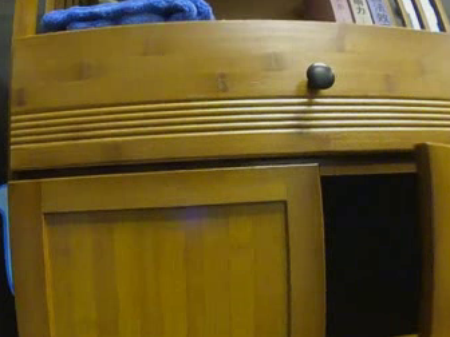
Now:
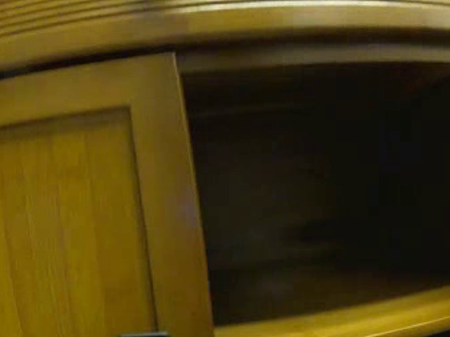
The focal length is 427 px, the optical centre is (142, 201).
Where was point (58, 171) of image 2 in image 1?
[232, 245]
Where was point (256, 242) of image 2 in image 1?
hidden
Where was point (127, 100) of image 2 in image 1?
[285, 197]
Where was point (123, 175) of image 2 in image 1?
[279, 251]
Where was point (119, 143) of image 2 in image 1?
[278, 229]
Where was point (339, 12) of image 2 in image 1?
[428, 138]
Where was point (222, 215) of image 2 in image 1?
hidden
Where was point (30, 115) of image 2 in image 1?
[214, 201]
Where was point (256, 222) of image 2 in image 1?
hidden
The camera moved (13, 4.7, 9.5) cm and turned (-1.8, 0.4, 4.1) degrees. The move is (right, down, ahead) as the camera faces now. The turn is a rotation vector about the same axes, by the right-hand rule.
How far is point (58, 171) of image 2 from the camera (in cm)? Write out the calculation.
Match in image 1: (232, 245)
Lens distortion: too large to triangulate
Depth: about 26.6 cm
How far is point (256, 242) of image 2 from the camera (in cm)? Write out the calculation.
Match in image 1: hidden, so can't triangulate
Depth: about 60.3 cm
